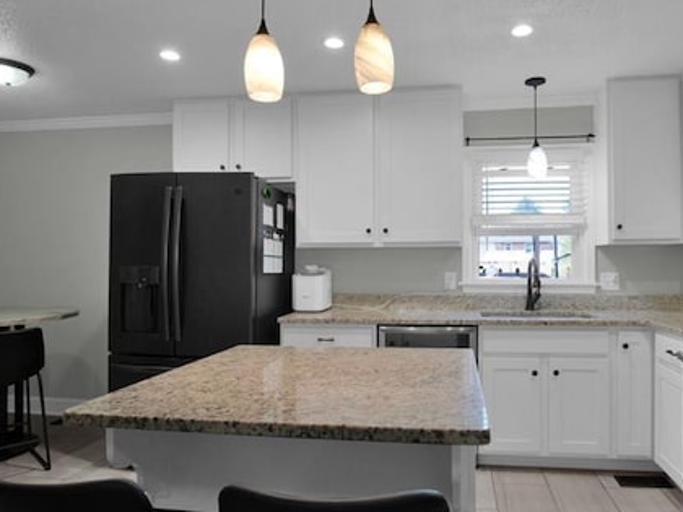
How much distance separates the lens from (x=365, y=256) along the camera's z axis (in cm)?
368

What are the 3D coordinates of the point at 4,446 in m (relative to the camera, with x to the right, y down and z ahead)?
(-2.05, 1.17, 3.30)

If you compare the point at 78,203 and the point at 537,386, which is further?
the point at 78,203

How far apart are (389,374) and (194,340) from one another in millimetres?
1851

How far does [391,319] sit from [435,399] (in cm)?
180

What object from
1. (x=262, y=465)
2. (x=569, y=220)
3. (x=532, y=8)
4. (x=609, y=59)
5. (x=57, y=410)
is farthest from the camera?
(x=57, y=410)

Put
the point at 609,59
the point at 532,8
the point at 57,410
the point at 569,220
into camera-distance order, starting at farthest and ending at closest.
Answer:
the point at 57,410, the point at 569,220, the point at 609,59, the point at 532,8

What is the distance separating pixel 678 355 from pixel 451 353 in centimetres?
110

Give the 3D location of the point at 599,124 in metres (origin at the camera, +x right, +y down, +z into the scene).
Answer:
(1.75, -0.89, 3.23)

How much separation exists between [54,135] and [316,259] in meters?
2.47

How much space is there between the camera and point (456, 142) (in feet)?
10.6

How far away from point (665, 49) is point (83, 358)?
4.63 m

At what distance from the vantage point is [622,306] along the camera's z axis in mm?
3209

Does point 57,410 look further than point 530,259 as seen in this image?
Yes

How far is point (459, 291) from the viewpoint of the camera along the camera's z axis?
139 inches

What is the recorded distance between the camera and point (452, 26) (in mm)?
2435

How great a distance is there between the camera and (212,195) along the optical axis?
9.74 feet

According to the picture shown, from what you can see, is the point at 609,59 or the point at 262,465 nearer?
the point at 262,465

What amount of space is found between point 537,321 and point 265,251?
1.66 m

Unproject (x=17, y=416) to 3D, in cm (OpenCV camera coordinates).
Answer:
(-207, 104, 347)

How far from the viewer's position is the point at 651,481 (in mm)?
2593

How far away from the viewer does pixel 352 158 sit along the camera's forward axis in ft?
11.1

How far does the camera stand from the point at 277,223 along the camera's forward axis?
3.28 metres
